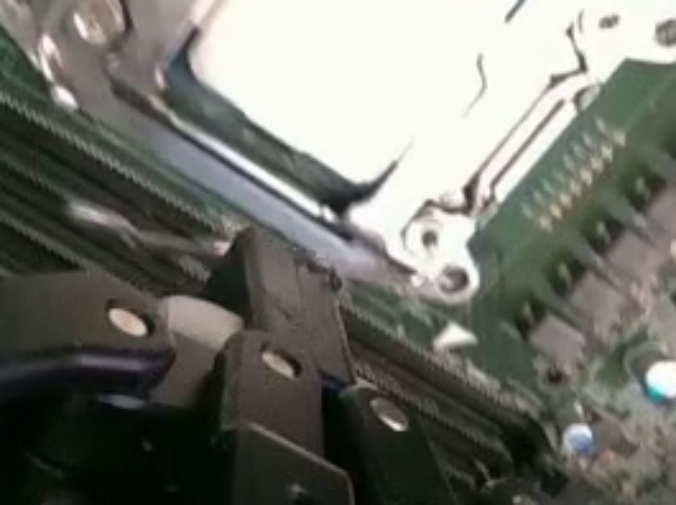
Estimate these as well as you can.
**Give me the direct distance from the point at (70, 184) to the point at (65, 450). Give it in cm. Tell me briefly.**
About 8.2 cm, straight-line.

**Give me the difference in range between the point at (70, 184) and the point at (184, 411), the first being farther. Give it in cm. Tell me briefly.**
Around 6.7 cm, I think.

**In this picture, how far from the camera is the point at (488, 391) (cm)? Tell me briefly.**
Looks like 21.1 cm.

**The point at (651, 414) farther than the point at (65, 450) by (cm)? Tell me briefly.**
Something like 11.3 cm.

**Could you estimate how far the point at (88, 82) is from the camera (cm)? Answer in a sentence.**
That's 17.1 cm.

**How far off is the point at (72, 14) from whoever took this picture (cm)? Tell me briefly.**
16.4 cm from the camera.

